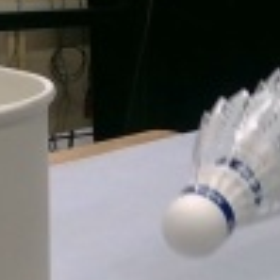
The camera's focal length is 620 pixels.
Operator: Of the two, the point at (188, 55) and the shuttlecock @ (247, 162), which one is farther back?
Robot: Comparing how far the point at (188, 55) and the shuttlecock @ (247, 162) are from the camera, the farther is the point at (188, 55).
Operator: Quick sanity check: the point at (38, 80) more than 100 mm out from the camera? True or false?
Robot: true
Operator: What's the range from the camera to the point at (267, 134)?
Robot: Measured from the camera, the point at (267, 134) is 265 mm away.
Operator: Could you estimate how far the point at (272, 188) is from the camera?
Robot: From where the picture was taken, the point at (272, 188) is about 260 mm away.
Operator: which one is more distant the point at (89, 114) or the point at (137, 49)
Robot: Of the point at (89, 114) and the point at (137, 49), the camera is farther from the point at (89, 114).
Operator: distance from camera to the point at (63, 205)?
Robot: In camera coordinates, the point at (63, 205) has a depth of 487 mm.
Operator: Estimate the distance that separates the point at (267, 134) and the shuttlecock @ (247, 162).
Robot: The straight-line distance between the point at (267, 134) and the shuttlecock @ (247, 162) is 16 mm.
